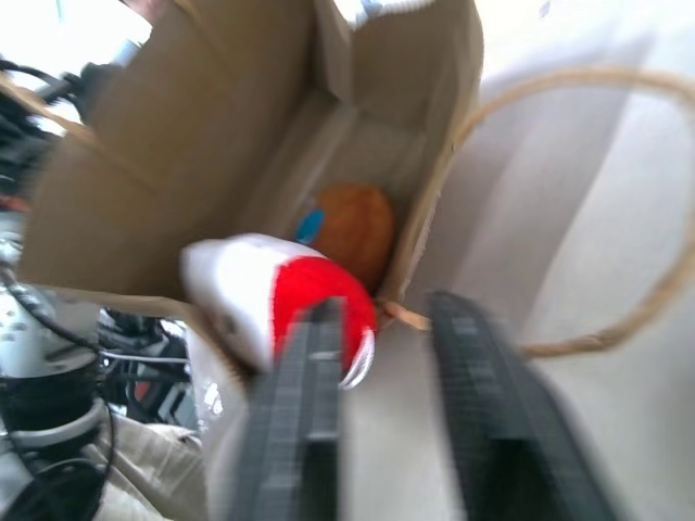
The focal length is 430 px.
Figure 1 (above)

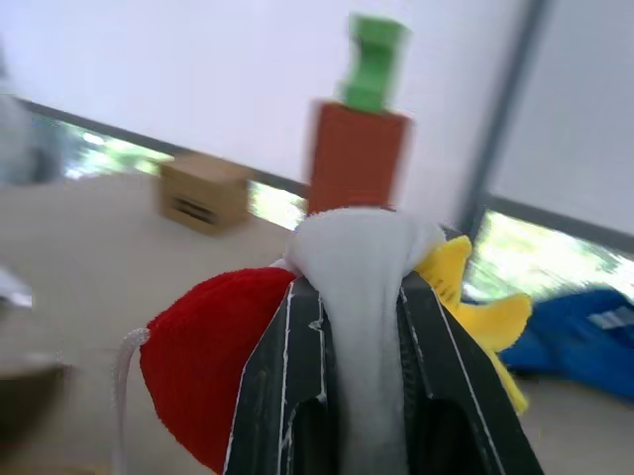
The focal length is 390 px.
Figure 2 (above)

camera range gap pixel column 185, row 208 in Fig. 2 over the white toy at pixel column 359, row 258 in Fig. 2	50.8cm
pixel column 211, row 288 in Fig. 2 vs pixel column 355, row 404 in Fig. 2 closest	pixel column 355, row 404 in Fig. 2
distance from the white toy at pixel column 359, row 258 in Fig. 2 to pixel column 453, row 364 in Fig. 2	2.8cm
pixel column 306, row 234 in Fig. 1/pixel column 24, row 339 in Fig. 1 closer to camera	pixel column 306, row 234 in Fig. 1
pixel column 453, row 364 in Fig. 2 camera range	6.1cm
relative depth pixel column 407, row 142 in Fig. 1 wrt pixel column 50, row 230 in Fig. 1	9.2cm
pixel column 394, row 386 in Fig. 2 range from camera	6.5cm
